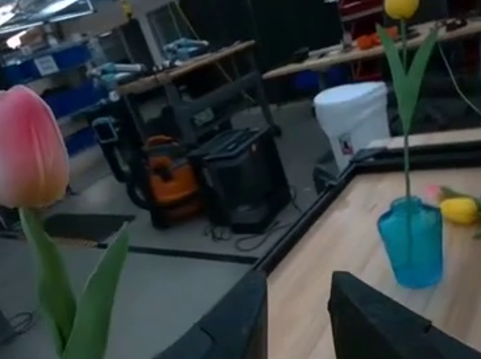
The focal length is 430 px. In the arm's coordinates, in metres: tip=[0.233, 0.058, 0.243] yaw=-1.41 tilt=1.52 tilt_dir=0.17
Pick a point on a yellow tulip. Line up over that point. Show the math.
Yellow tulip: at (405, 5)
Spot straight below the gripper: below the image
Gap right in the image ≈ 0.092 m
Gap up in the image ≈ 0.196 m
Image right, in the arm's axes = (cos(yaw), sin(yaw)) = (cos(-1.41), sin(-1.41)) = (0.160, -0.987)
Image up, in the arm's axes = (-sin(yaw), cos(yaw)) = (0.987, 0.160)
Move = gap right × image right + gap up × image up = 0.092 × (0.160, -0.987) + 0.196 × (0.987, 0.160) = (0.208, -0.059) m
Target = tip + move = (0.233, 0.058) + (0.208, -0.059) = (0.441, -0.001) m
Length of the move = √(0.208² + (-0.059)²) = 0.216 m
Lined up before moving (within 0.02 m)? 0.216 ≥ 0.02, so no
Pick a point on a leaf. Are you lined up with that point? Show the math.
Leaf: at (53, 282)
Spot straight below the gripper: below the image
Gap right in the image ≈ -0.100 m
Gap up in the image ≈ 0.053 m
Image right, in the arm's axes = (cos(yaw), sin(yaw)) = (cos(-1.41), sin(-1.41)) = (0.160, -0.987)
Image up, in the arm's axes = (-sin(yaw), cos(yaw)) = (0.987, 0.160)
Move = gap right × image right + gap up × image up = -0.100 × (0.160, -0.987) + 0.053 × (0.987, 0.160) = (0.036, 0.107) m
Target = tip + move = (0.233, 0.058) + (0.036, 0.107) = (0.269, 0.165) m
Length of the move = √(0.036² + 0.107²) = 0.113 m
Lined up (within 0.02 m)? 0.113 ≥ 0.02, so no
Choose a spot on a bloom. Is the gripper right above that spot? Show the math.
Bloom: at (16, 151)
Spot straight below the gripper: below the image
Gap right in the image ≈ -0.090 m
Gap up in the image ≈ 0.056 m
Image right, in the arm's axes = (cos(yaw), sin(yaw)) = (cos(-1.41), sin(-1.41)) = (0.160, -0.987)
Image up, in the arm's axes = (-sin(yaw), cos(yaw)) = (0.987, 0.160)
Move = gap right × image right + gap up × image up = -0.090 × (0.160, -0.987) + 0.056 × (0.987, 0.160) = (0.041, 0.098) m
Target = tip + move = (0.233, 0.058) + (0.041, 0.098) = (0.274, 0.156) m
Length of the move = √(0.041² + 0.098²) = 0.106 m
Lined up (within 0.02 m)? 0.106 ≥ 0.02, so no
